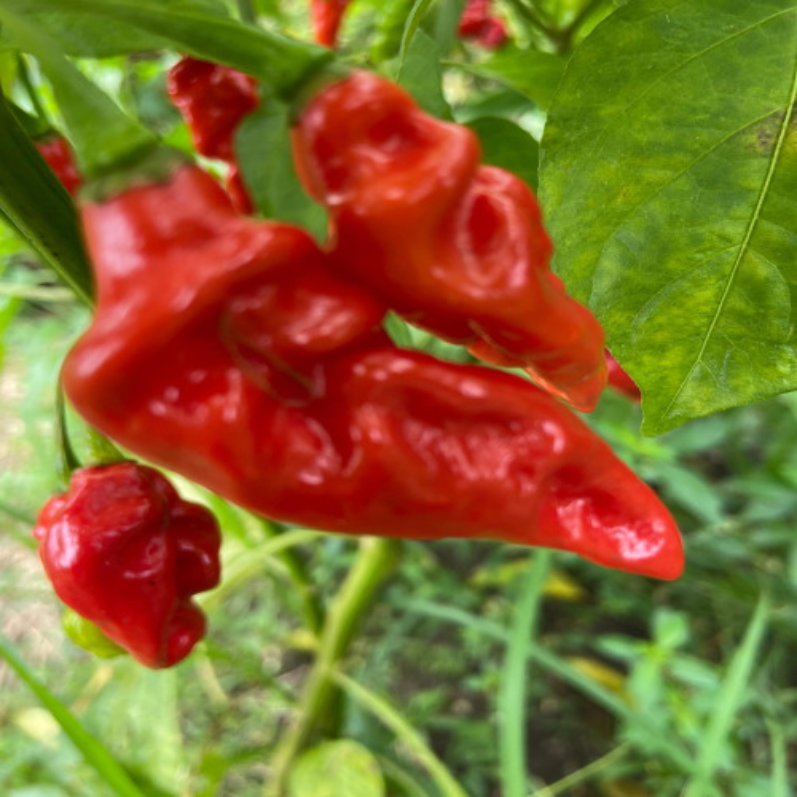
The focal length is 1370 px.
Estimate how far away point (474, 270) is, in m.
0.150
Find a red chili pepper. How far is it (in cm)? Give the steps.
Location: (327, 392)
Edges: (98, 282), (681, 565)
Size in pixels = √((681 - 98)² + (565 - 282)²) = 648 px
Actual size ≈ 7.2 cm
Depth = focal length × actual size / size in pixels = 1370 × 7.2 / 648 = 15.2 cm
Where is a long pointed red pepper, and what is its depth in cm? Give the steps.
Location: (443, 235)
Edges: (313, 98), (596, 400)
Size in pixels = √((596 - 313)² + (400 - 98)²) = 414 px
Actual size ≈ 4.6 cm
Depth = focal length × actual size / size in pixels = 1370 × 4.6 / 414 = 15.2 cm
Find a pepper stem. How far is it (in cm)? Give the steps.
Location: (64, 443)
Edges: (59, 381), (66, 490)
Size in pixels = √((66 - 59)² + (490 - 381)²) = 109 px
Actual size ≈ 1.7 cm
Depth = focal length × actual size / size in pixels = 1370 × 1.7 / 109 = 21.4 cm
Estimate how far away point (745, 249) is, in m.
0.170
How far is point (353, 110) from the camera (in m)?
0.150
